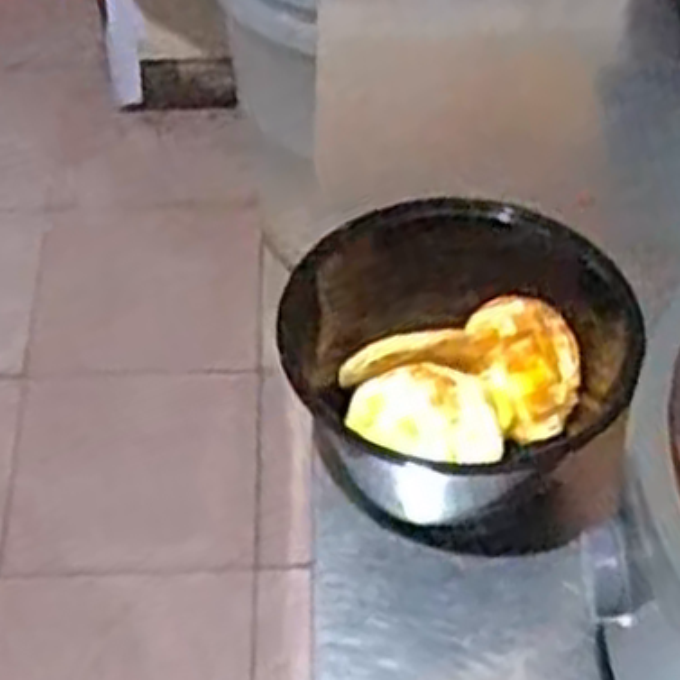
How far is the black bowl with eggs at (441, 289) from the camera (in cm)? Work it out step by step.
Endpoints: (277, 355), (645, 355)
True size: about 18.4 cm
Apparent size = 645 - 277 = 368 px
Focal length: about 1390 px
Distance from the camera = focal length * true size / apparent size = 1390 * 18.4 / 368 = 69.5 cm
